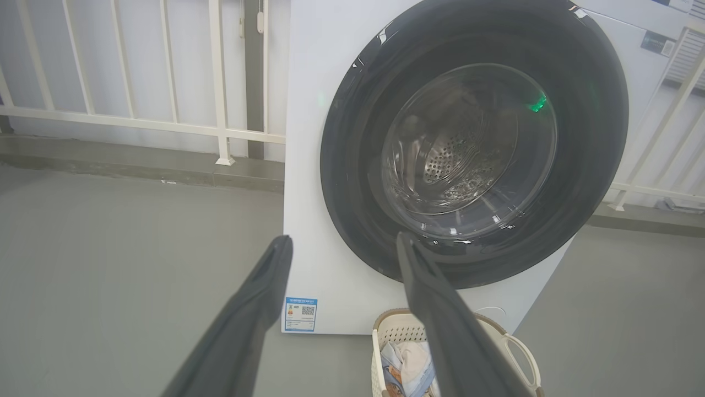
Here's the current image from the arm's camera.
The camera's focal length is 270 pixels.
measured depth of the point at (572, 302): 89 cm
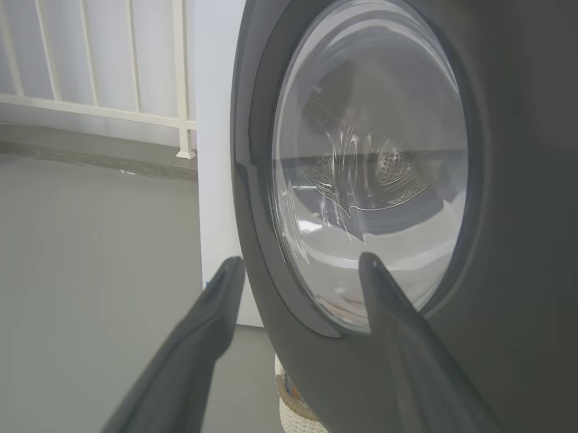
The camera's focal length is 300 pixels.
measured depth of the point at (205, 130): 48 cm
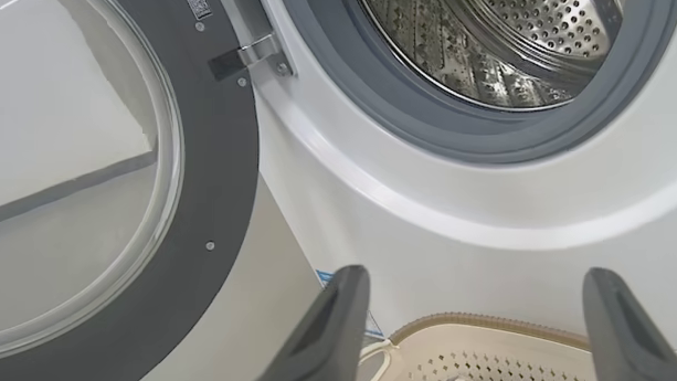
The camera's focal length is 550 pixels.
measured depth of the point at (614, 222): 40 cm
